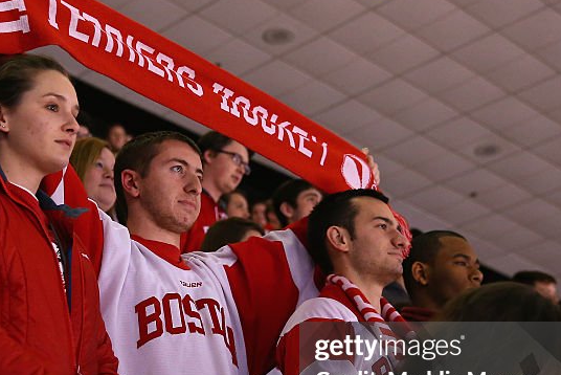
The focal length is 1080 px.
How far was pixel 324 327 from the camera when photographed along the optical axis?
101 inches

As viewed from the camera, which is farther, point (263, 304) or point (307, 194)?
point (307, 194)

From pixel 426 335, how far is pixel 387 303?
132cm

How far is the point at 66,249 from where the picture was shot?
209 centimetres

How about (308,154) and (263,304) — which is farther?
(308,154)

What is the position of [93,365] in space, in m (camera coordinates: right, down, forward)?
(-0.36, 0.34, 2.02)

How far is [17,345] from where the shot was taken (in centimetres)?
178

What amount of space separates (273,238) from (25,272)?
1.22 meters

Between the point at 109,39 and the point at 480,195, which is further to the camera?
the point at 480,195

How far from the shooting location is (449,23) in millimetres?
7550

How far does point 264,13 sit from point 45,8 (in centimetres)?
464

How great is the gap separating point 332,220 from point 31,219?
1.16 meters

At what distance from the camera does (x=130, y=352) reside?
2.31 m

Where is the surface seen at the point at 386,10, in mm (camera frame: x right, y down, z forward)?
(712, -1187, 7429)

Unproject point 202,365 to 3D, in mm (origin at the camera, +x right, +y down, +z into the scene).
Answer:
(-169, 386, 2327)

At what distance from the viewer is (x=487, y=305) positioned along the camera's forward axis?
1.59 m

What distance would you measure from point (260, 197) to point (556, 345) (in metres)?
8.50

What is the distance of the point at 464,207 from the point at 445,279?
6682 mm

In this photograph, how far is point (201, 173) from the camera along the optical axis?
9.42ft

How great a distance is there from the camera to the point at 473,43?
7765mm

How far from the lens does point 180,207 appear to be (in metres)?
2.73

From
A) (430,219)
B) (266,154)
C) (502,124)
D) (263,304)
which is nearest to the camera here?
(263,304)

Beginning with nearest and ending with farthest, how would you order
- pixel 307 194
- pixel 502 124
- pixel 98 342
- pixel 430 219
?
pixel 98 342 → pixel 307 194 → pixel 502 124 → pixel 430 219
